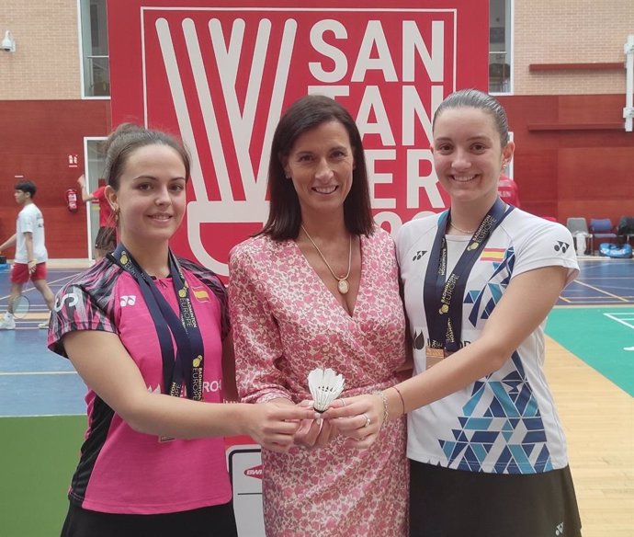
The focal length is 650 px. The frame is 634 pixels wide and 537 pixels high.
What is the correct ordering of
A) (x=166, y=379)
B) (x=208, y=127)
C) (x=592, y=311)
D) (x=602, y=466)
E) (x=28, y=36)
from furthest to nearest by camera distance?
(x=28, y=36)
(x=592, y=311)
(x=602, y=466)
(x=208, y=127)
(x=166, y=379)

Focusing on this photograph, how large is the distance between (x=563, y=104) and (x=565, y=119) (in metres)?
0.35

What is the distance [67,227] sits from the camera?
14.4 meters

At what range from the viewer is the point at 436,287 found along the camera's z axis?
1.59 m

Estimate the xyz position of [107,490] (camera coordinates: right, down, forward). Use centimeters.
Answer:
(-47, 50, 146)

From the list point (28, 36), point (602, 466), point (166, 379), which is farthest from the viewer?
point (28, 36)

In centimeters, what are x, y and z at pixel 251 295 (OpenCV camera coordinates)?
(-16, 6, 154)

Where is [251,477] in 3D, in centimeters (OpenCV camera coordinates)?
(-25, 80, 250)

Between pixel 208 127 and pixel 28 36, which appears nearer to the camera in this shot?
pixel 208 127

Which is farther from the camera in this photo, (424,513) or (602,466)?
(602,466)

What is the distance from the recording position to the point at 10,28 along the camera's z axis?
46.4 ft

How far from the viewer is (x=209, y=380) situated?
1.55 m

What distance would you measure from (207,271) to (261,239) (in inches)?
8.5

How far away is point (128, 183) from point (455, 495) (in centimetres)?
108

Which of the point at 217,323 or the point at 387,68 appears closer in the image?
the point at 217,323

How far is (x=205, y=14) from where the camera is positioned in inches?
96.9

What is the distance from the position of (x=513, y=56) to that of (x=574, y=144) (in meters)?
2.46

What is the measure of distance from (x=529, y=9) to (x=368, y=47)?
13670mm

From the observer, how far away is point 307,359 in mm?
1517

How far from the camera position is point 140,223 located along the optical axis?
1507mm

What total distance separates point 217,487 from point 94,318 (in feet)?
1.66

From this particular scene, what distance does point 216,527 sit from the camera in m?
1.55

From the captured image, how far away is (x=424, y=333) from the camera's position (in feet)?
5.31
